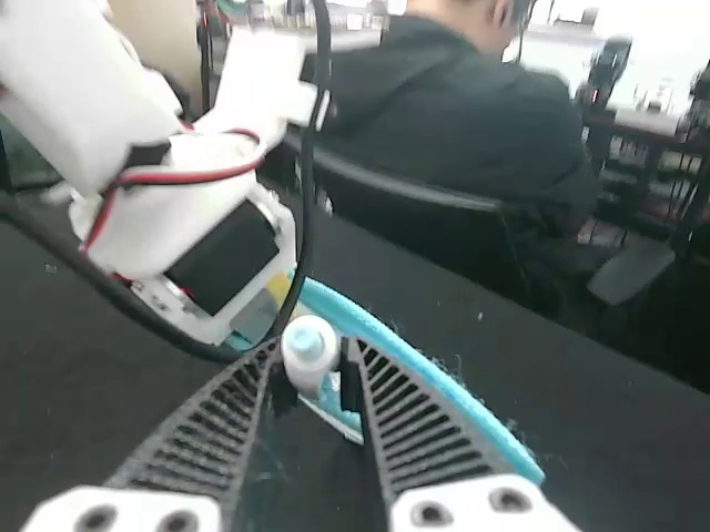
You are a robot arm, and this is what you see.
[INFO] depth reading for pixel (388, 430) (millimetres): 94
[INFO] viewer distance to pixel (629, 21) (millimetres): 1863
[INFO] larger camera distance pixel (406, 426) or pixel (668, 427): pixel (668, 427)
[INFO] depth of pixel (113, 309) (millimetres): 436
